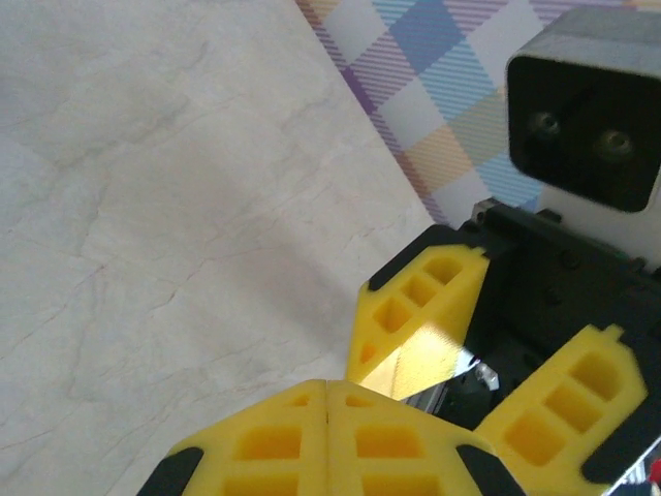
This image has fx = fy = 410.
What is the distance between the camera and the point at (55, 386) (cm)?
24.4 centimetres, roughly.
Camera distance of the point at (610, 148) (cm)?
The point at (610, 148) sits about 10.7 centimetres away.
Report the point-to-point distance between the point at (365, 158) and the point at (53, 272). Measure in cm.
About 42.8 centimetres, straight-line.
